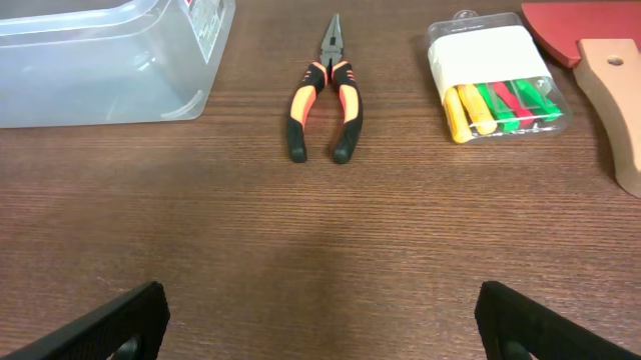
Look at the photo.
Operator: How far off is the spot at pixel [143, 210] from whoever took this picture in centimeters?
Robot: about 22.5 cm
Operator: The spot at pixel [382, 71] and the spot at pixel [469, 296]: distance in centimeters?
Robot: about 18.3 cm
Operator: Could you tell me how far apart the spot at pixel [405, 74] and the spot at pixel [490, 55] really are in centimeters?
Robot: about 6.3 cm
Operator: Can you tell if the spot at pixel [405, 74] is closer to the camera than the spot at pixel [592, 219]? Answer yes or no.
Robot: no
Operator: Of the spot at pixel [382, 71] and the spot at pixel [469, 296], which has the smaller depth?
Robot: the spot at pixel [469, 296]
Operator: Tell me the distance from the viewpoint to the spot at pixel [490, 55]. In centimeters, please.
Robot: about 22.8 cm
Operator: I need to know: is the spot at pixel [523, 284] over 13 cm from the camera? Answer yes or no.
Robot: yes
